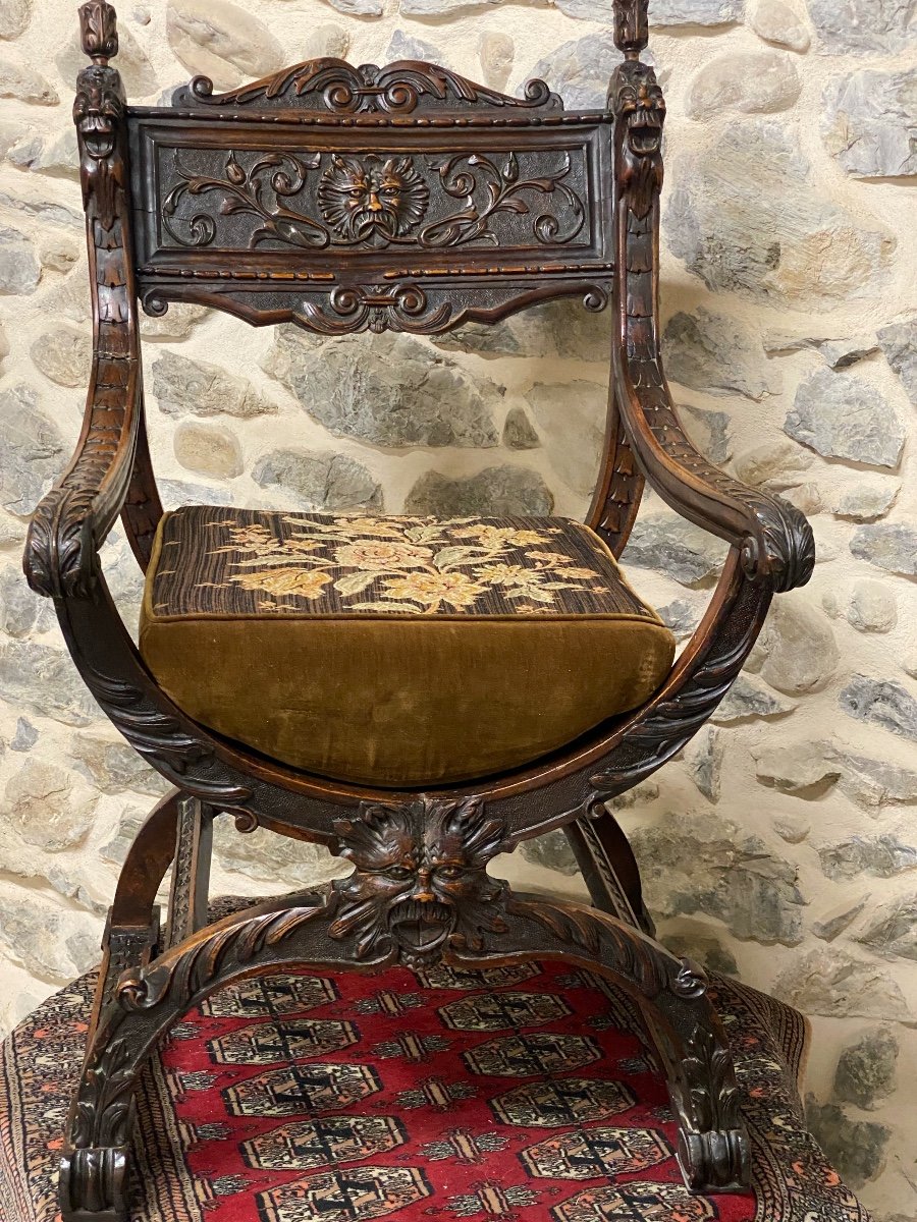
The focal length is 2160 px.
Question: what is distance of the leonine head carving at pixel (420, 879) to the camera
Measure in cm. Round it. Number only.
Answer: 192

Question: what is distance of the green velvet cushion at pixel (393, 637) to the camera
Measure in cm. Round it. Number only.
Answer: 189

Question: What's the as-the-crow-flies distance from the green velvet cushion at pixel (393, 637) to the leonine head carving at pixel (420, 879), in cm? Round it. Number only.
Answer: 22

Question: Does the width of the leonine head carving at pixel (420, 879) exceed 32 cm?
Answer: No.

